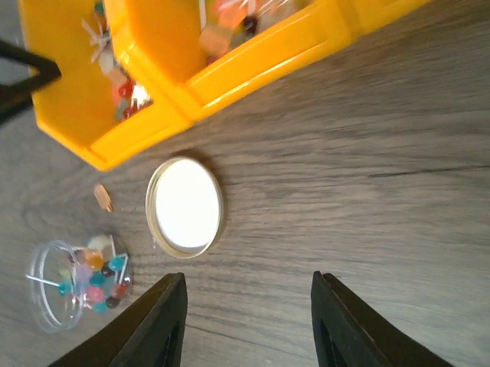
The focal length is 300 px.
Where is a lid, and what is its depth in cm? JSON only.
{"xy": [184, 199], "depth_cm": 26.1}
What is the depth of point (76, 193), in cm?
35.8
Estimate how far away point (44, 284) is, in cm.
31.3
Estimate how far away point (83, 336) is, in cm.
35.6
